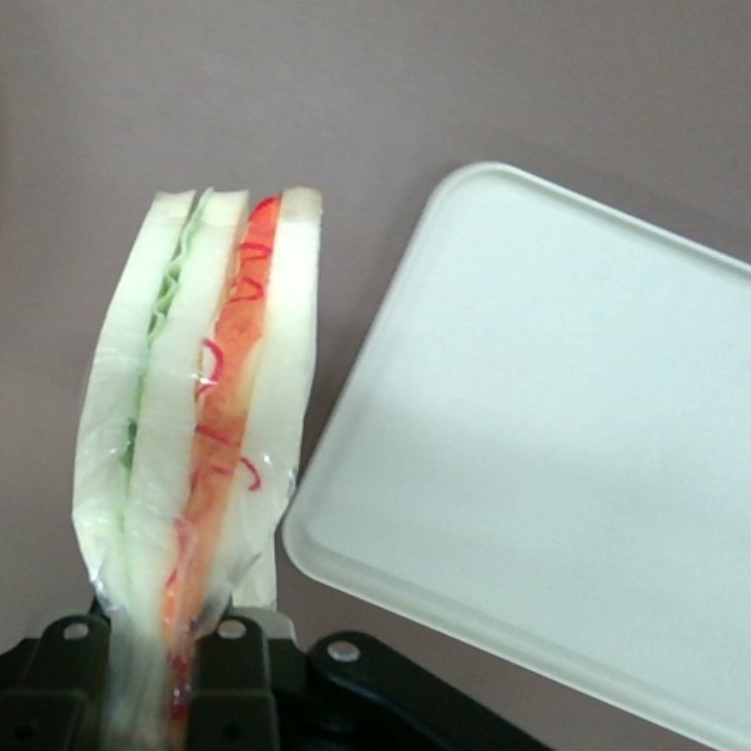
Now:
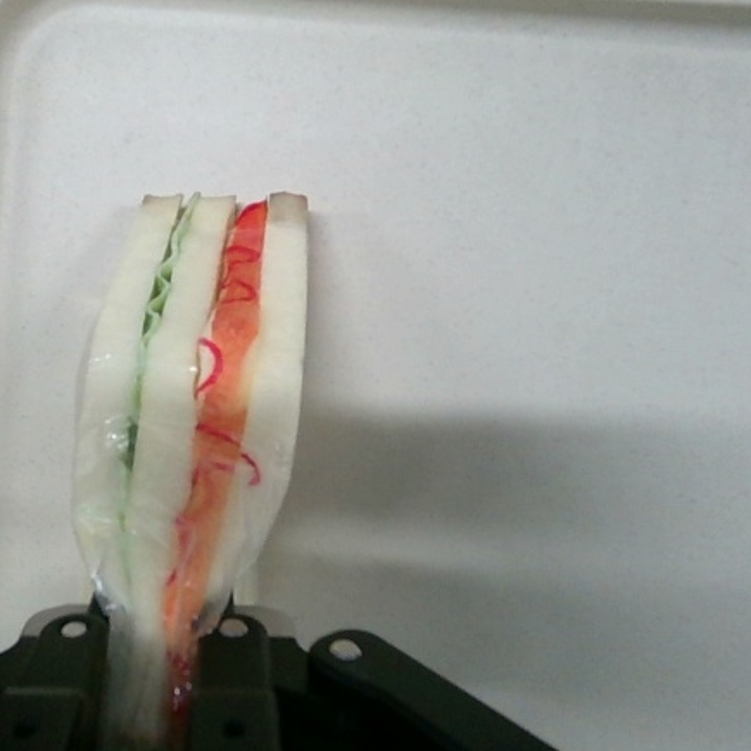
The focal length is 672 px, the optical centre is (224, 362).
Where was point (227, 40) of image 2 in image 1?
[566, 225]
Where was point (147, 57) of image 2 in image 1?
[521, 220]
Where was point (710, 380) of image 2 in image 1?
[737, 465]
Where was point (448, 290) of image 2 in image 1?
[628, 385]
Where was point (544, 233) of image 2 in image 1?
[686, 372]
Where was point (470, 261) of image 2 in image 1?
[645, 374]
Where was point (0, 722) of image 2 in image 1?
on the gripper
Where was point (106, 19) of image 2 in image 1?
[507, 192]
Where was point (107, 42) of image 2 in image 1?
[503, 204]
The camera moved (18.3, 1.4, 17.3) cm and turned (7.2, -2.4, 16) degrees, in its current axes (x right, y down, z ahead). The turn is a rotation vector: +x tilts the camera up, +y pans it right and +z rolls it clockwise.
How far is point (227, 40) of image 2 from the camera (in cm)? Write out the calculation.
Match in image 1: (566, 225)
Lens distortion: small
With the camera's turn undone = (566, 225) rotated by (-7.2, 2.4, -16) degrees = (553, 217)
Parallax in x = 553 − 227 = 326 px
Pixels from centre = 553 − 224 = 329 px
Depth = (focal length × move right − pixels from centre × move ahead) ÷ parallax = (672 × 18.3 − 329 × 17.3) ÷ 326 = (12297.6 − 5691.7) ÷ 326 = 6605.9 ÷ 326 = 20.3 cm
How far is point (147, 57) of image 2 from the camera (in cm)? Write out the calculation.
Match in image 1: (521, 220)
Lens distortion: small
With the camera's turn undone = (521, 220) rotated by (-7.2, 2.4, -16) degrees = (508, 225)
Parallax in x = 508 − 147 = 361 px
Pixels from centre = 508 − 224 = 284 px
Depth = (focal length × move right − pixels from centre × move ahead) ÷ parallax = (672 × 18.3 − 284 × 17.3) ÷ 361 = (12297.6 − 4913.2) ÷ 361 = 7384.4 ÷ 361 = 20.5 cm
